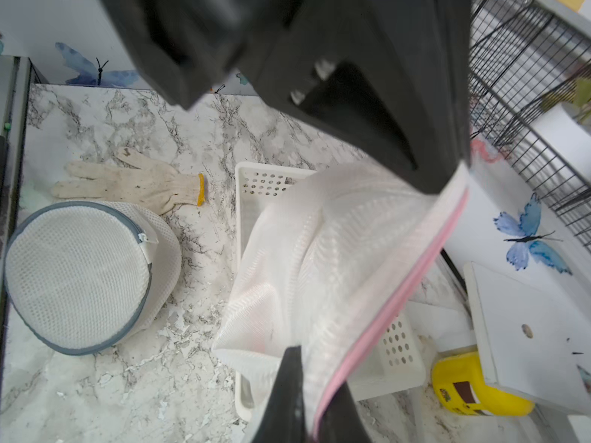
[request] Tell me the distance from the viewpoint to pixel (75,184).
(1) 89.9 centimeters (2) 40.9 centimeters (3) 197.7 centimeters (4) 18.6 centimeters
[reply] 2
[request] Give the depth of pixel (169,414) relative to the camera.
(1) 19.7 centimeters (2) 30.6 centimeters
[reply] 2
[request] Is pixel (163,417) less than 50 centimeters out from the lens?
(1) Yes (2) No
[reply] 1
